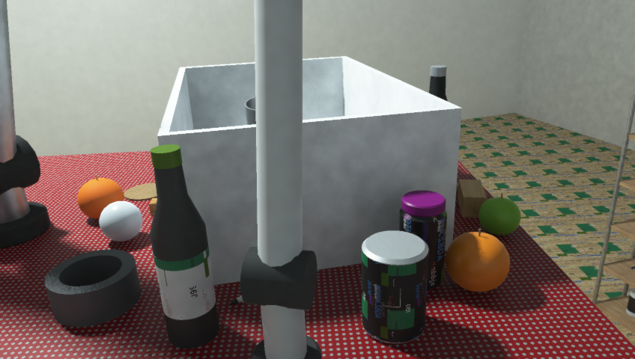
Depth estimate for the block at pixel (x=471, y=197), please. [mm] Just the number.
838
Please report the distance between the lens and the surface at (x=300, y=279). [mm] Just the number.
438
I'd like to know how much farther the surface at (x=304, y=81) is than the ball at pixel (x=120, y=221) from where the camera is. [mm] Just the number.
425
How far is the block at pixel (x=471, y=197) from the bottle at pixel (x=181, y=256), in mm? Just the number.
517
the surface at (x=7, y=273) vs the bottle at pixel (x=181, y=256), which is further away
surface at (x=7, y=273)
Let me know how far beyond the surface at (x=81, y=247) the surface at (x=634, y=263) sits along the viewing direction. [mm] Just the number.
1086
